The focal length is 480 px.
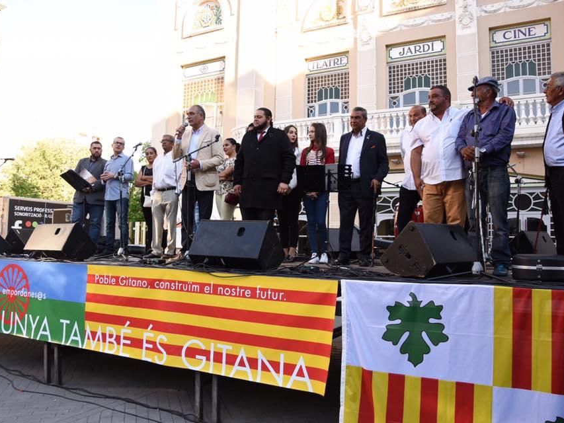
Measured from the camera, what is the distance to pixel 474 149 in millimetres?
3825

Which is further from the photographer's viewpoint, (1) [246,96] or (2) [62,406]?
(1) [246,96]

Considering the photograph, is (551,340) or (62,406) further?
(62,406)

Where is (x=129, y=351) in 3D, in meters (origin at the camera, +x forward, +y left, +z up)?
(4.08, 1.30, -1.20)

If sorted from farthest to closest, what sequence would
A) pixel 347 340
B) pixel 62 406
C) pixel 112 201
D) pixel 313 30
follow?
pixel 313 30
pixel 112 201
pixel 62 406
pixel 347 340

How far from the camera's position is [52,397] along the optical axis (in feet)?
14.0

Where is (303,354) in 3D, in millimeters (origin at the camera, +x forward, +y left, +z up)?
(3238, -143, -971)

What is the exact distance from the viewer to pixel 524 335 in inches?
103

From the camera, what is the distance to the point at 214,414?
3.66 meters

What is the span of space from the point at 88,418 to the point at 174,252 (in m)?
2.72

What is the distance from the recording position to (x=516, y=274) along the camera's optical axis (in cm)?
306

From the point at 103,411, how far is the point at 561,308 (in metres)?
3.44

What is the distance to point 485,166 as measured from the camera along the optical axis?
410cm

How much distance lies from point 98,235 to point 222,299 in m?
4.07

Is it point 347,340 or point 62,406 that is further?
point 62,406

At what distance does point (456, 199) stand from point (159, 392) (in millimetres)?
3242

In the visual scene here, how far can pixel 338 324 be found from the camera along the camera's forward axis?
447 centimetres

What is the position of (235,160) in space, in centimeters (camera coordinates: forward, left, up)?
(531, 52, 57)

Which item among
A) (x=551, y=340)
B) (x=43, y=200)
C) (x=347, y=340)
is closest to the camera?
(x=551, y=340)

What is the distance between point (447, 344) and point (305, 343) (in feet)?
3.07

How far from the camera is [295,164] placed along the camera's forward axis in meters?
5.11

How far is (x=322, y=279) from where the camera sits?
3.24 meters

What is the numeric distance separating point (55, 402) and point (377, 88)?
509 inches
